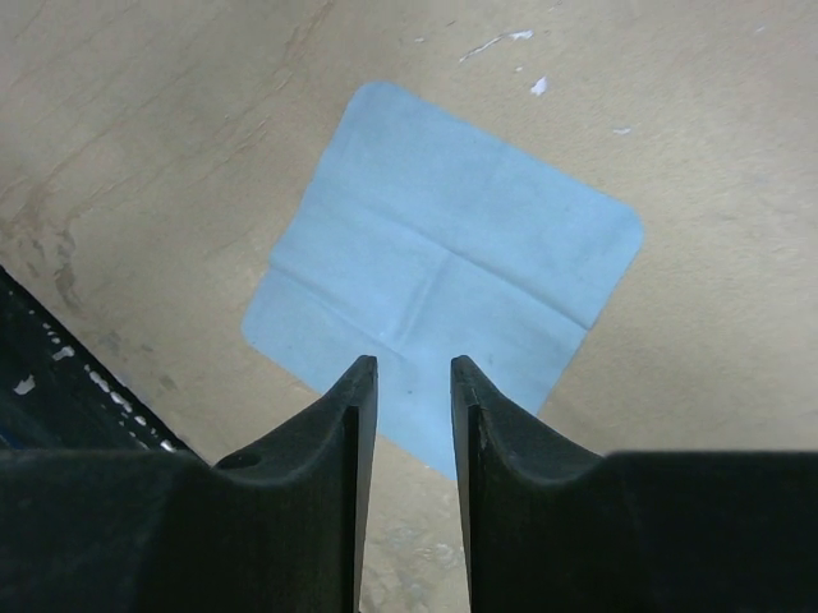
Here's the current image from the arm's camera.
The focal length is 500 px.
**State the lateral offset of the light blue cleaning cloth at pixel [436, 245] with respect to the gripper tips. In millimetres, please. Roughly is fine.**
9 millimeters right

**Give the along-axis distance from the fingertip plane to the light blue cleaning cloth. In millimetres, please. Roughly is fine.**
76 millimeters

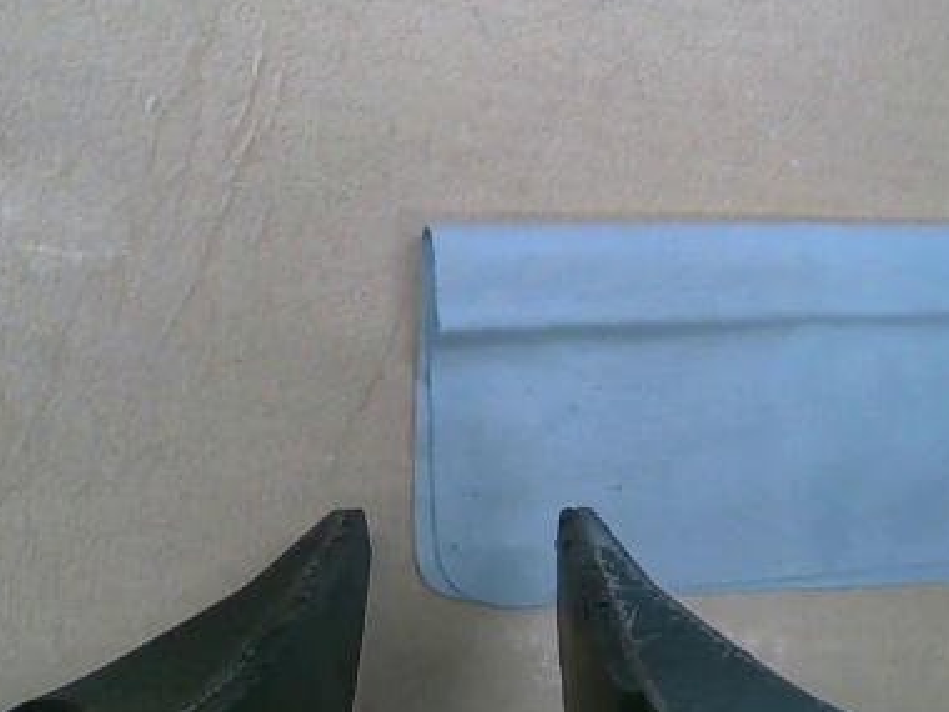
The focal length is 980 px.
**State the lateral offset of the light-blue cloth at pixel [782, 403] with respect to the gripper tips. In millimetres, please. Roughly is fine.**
58 millimeters right

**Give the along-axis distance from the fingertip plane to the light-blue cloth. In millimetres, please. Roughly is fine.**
33 millimeters

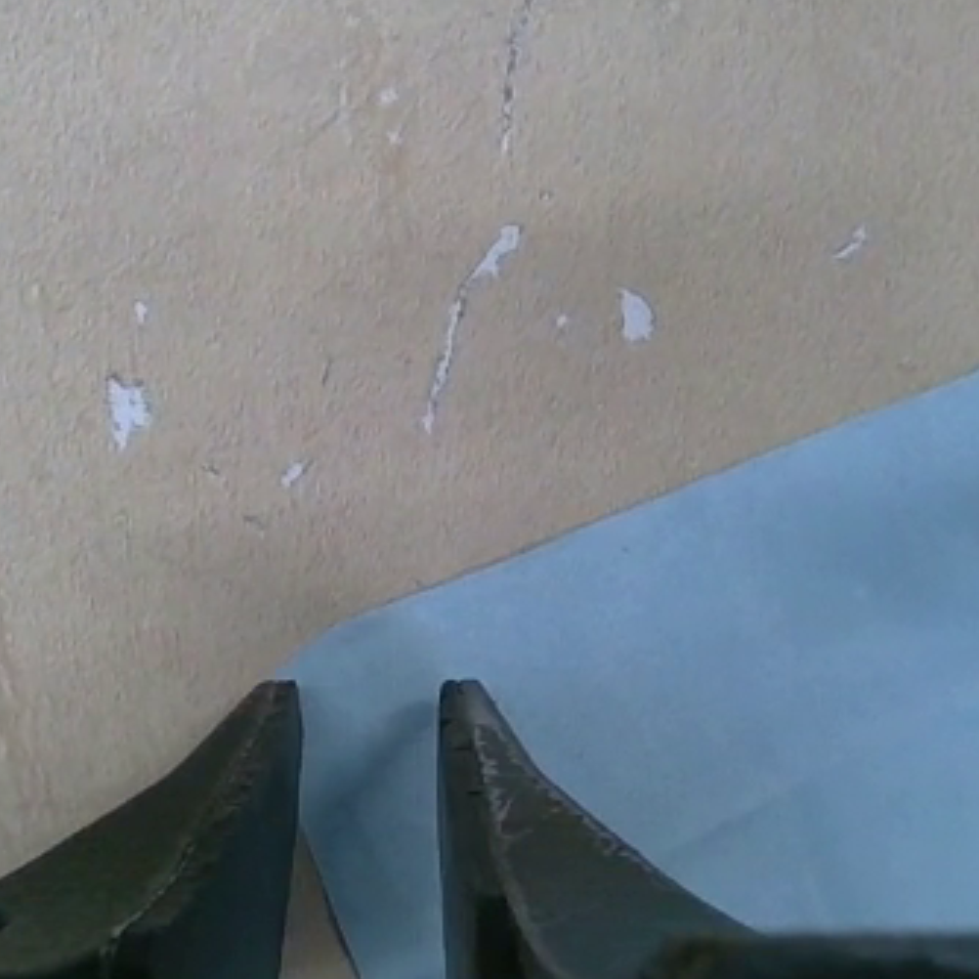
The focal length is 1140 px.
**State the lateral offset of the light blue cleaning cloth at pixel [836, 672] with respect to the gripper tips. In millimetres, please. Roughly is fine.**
70 millimeters right

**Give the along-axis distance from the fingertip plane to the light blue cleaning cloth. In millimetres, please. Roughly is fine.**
17 millimeters

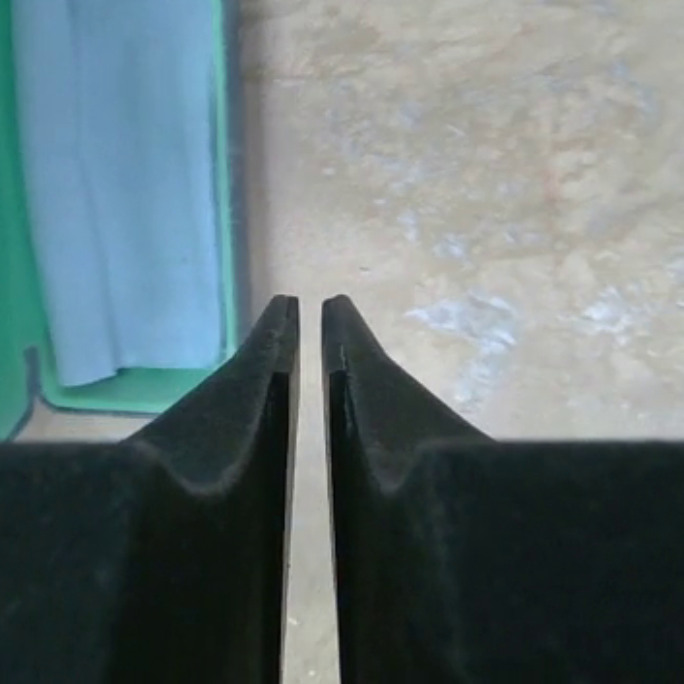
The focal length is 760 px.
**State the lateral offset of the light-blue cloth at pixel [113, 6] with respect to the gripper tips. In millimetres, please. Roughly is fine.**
57 millimeters left

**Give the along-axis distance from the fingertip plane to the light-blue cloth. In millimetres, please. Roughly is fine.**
106 millimeters

